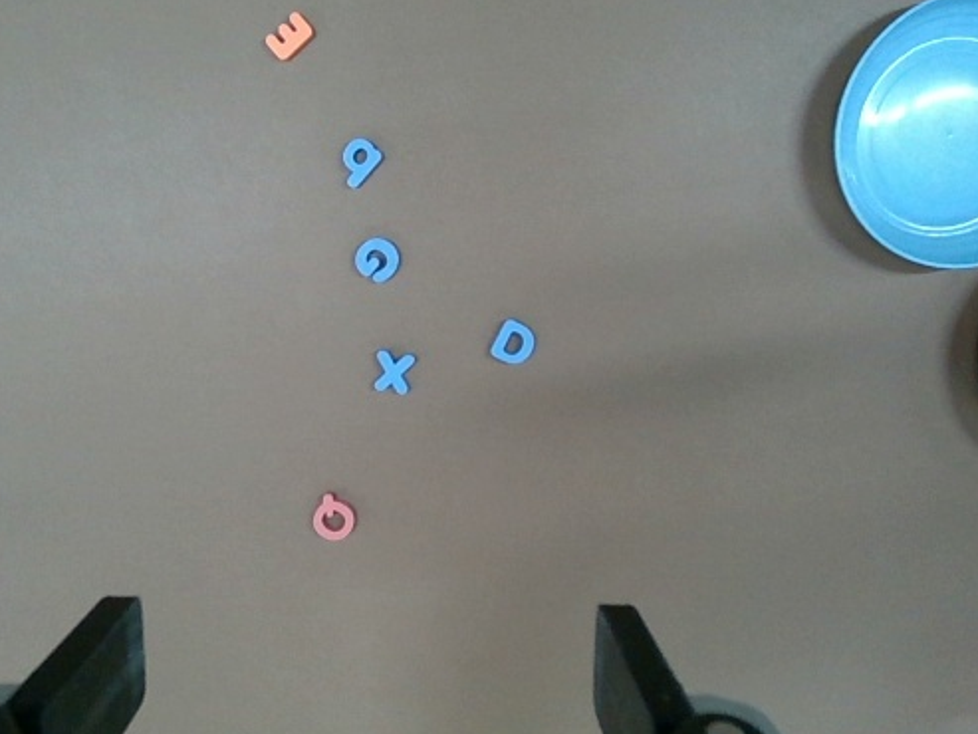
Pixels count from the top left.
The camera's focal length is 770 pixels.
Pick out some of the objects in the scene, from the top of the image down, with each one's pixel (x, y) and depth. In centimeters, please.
orange letter: [292, 36], 55.8 cm
blue letter: [362, 157], 57.6 cm
blue letter: [377, 258], 58.5 cm
blue letter: [510, 330], 59.5 cm
blue letter: [393, 371], 60.0 cm

